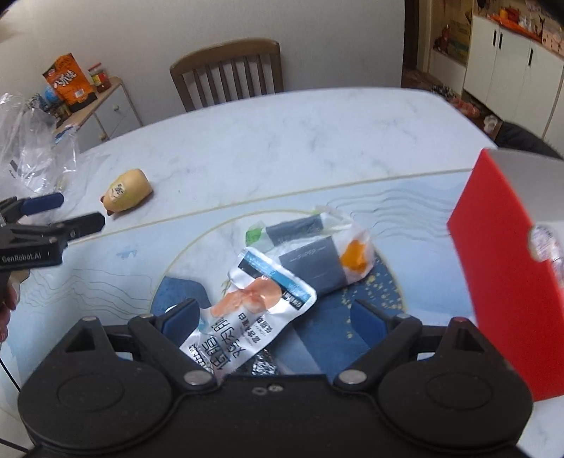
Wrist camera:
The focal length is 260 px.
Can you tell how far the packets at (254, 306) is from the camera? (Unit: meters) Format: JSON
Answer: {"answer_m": 0.199}
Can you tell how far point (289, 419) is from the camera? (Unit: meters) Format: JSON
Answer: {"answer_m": 0.042}
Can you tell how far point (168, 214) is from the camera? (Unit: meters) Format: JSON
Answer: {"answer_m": 0.320}
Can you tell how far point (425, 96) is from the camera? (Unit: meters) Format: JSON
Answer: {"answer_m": 0.440}
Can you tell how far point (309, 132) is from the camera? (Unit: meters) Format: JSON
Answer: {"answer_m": 0.384}
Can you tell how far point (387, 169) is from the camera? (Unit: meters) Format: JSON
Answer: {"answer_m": 0.316}
